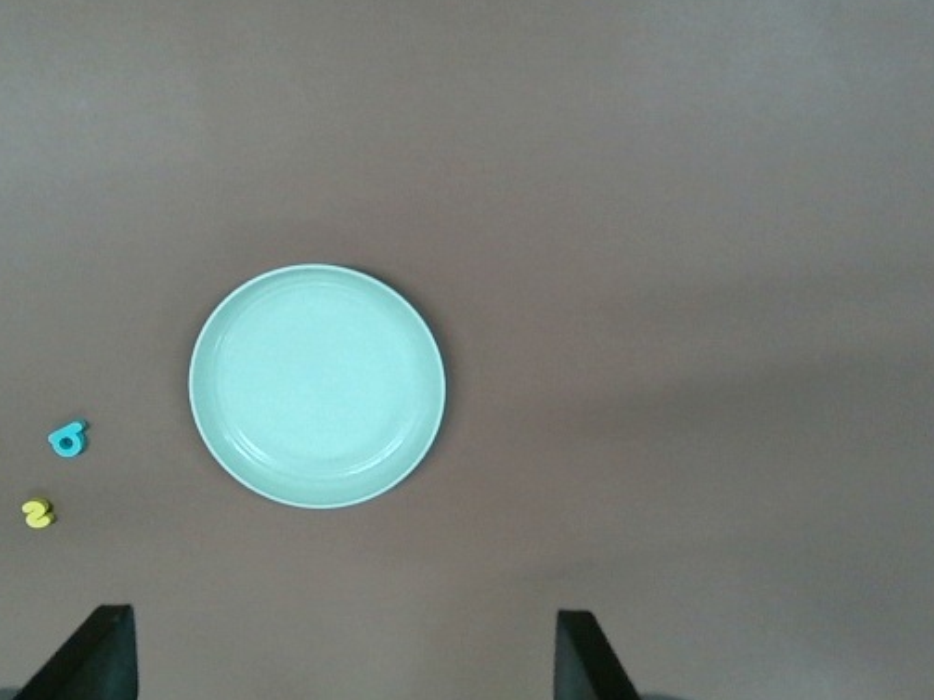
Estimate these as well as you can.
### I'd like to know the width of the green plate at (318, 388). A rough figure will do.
20 centimetres

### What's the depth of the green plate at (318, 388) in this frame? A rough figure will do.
58 centimetres

